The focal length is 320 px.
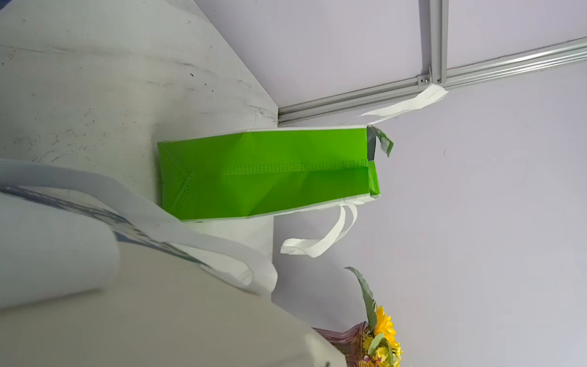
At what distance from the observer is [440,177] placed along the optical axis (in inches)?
26.74

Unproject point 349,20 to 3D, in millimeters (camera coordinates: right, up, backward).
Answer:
(107, 281, -618)

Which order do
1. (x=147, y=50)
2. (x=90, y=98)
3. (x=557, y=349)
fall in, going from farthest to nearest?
(x=557, y=349) → (x=147, y=50) → (x=90, y=98)

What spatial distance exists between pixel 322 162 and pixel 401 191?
38.6 centimetres

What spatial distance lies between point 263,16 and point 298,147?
13.53 inches

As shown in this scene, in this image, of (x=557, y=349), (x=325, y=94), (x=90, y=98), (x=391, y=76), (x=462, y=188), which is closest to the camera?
(x=90, y=98)

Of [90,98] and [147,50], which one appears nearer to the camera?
[90,98]

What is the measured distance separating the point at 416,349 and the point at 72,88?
661 millimetres

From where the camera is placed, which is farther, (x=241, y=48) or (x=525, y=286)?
(x=241, y=48)

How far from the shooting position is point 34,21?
13.18 inches

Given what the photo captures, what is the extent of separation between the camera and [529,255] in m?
0.57

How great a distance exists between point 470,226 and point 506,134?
20.0 centimetres

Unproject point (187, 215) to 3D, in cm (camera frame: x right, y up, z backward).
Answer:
(-13.1, -3.9, -41.7)

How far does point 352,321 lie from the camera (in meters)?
0.67

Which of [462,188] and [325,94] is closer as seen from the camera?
[462,188]

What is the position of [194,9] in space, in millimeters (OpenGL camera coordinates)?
(-159, 264, -568)

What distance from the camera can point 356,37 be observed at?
65.0 centimetres

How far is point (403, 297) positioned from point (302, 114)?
487 millimetres

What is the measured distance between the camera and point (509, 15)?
581 mm

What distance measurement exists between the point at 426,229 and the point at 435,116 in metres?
0.25

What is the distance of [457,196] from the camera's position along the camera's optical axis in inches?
25.72

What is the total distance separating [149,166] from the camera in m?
0.43

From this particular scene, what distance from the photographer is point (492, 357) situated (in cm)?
54.7
